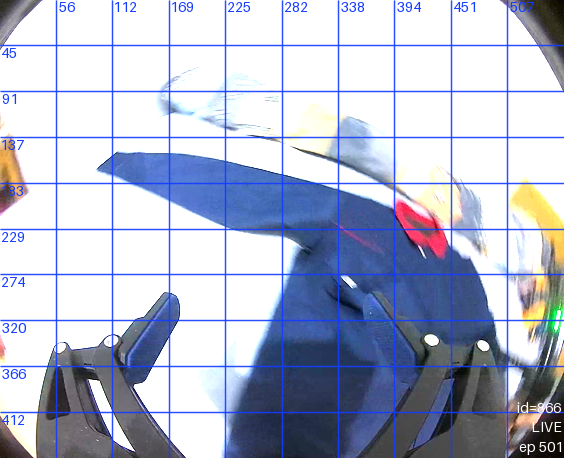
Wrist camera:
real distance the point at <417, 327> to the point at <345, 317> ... 5.4 in
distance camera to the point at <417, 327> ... 9.9 in
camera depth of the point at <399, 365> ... 2.5 in
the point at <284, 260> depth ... 12.2 in
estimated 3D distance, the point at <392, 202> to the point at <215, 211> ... 18.2 in
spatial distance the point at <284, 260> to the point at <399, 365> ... 9.8 in
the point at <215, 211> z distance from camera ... 13.4 in
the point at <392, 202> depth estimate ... 20.7 in
